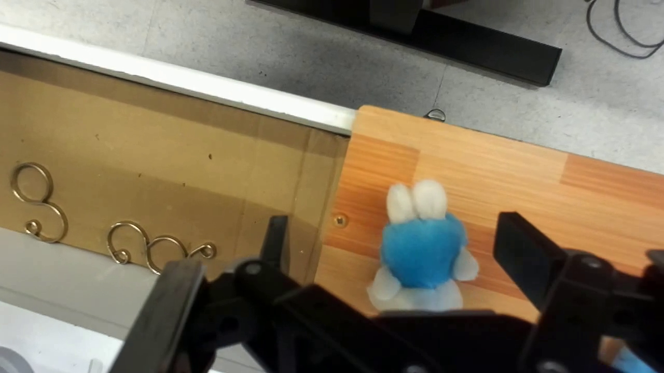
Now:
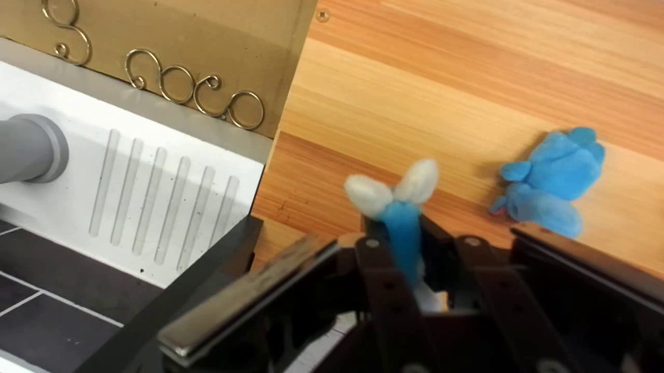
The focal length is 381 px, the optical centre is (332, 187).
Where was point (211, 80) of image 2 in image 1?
[205, 249]
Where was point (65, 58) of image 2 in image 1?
[37, 236]
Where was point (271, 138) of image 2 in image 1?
hidden
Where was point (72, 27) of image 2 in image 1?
[45, 203]
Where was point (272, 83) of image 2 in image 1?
hidden
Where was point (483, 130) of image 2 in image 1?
hidden
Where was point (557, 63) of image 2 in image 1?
[615, 259]
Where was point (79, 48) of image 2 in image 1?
[52, 224]
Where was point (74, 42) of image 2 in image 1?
[47, 219]
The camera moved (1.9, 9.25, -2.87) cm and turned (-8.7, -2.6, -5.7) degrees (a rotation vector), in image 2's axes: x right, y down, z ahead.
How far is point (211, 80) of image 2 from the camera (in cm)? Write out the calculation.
Same point in image 1: (205, 249)
Lens distortion: small
Corrected for the turn = (205, 249) rotated by (8.7, 2.6, 5.7) degrees = (223, 179)
Parallax in y = 179 - 80 = 99 px
Pixels from centre = 179 - 187 = -8 px
Depth = (focal length * move down - pixels from centre * move ahead) / parallax = (381 * 9.25 - (-8) * (-2.87)) / 99 = (3524.25 - 22.96) / 99 = 3501.29 / 99 = 35.4 cm
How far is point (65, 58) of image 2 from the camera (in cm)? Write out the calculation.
Same point in image 1: (37, 236)
Lens distortion: small
Corrected for the turn = (37, 236) rotated by (8.7, 2.6, 5.7) degrees = (64, 150)
Parallax in y = 150 - 58 = 92 px
Pixels from centre = 150 - 187 = -37 px
Depth = (focal length * move down - pixels from centre * move ahead) / parallax = (381 * 9.25 - (-37) * (-2.87)) / 92 = (3524.25 - 106.19) / 92 = 3418.06 / 92 = 37.2 cm
